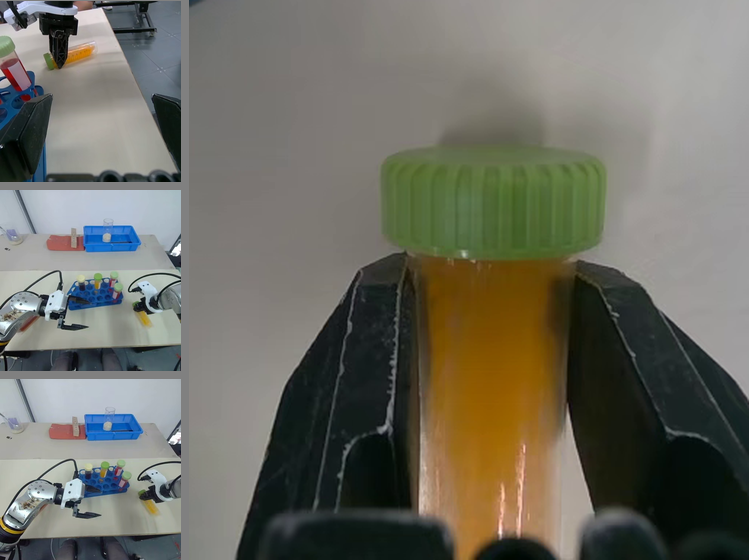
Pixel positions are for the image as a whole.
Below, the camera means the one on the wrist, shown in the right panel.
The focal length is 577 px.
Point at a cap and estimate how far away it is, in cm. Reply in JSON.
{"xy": [491, 202], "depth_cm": 7.5}
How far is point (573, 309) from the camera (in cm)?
8.7
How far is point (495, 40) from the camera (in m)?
0.110
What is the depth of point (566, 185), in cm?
7.7
